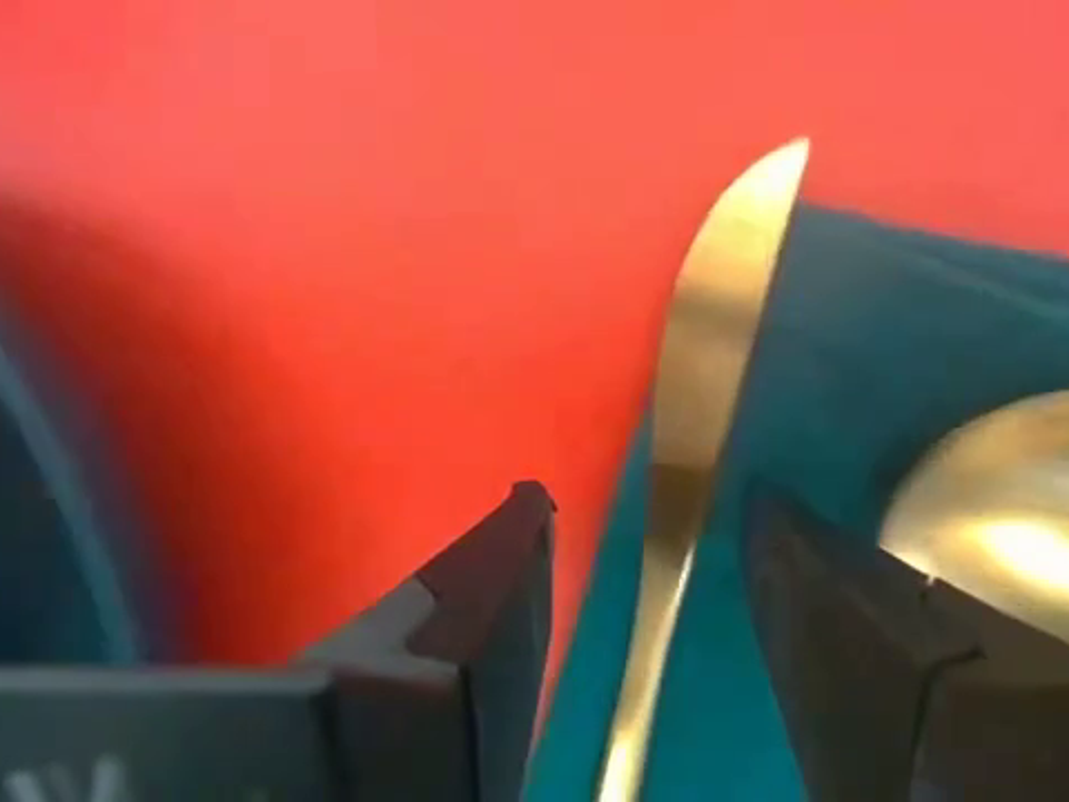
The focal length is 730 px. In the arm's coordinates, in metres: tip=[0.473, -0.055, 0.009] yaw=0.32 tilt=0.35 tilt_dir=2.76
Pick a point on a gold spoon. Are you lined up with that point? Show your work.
Gold spoon: at (1056, 524)
Spot straight below the gripper: (663, 518)
Gap right in the image ≈ 0.055 m
Gap up in the image ≈ 0.003 m
Image right, in the arm's axes = (cos(yaw), sin(yaw)) = (cos(0.32), sin(0.32)) = (0.949, 0.315)
Image up, in the arm's axes = (-sin(yaw), cos(yaw)) = (-0.315, 0.949)
Move = gap right × image right + gap up × image up = 0.055 × (0.949, 0.315) + 0.003 × (-0.315, 0.949) = (0.051, 0.020) m
Target = tip + move = (0.473, -0.055) + (0.051, 0.020) = (0.524, -0.035) m
Distance to move = √(0.051² + 0.020²) = 0.055 m
Lined up (within 0.02 m)? 0.055 ≥ 0.02, so no
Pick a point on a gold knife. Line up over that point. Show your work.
Gold knife: at (691, 402)
Spot straight below the gripper: (663, 518)
Gap right in the image ≈ 0.004 m
Gap up in the image ≈ 0.018 m
Image right, in the arm's axes = (cos(yaw), sin(yaw)) = (cos(0.32), sin(0.32)) = (0.949, 0.315)
Image up, in the arm's axes = (-sin(yaw), cos(yaw)) = (-0.315, 0.949)
Move = gap right × image right + gap up × image up = 0.004 × (0.949, 0.315) + 0.018 × (-0.315, 0.949) = (-0.002, 0.018) m
Target = tip + move = (0.473, -0.055) + (-0.002, 0.018) = (0.471, -0.037) m
Distance to move = √((-0.002)² + 0.018²) = 0.018 m
Lined up before the move (within 0.02 m)? 0.018 < 0.02, so yes
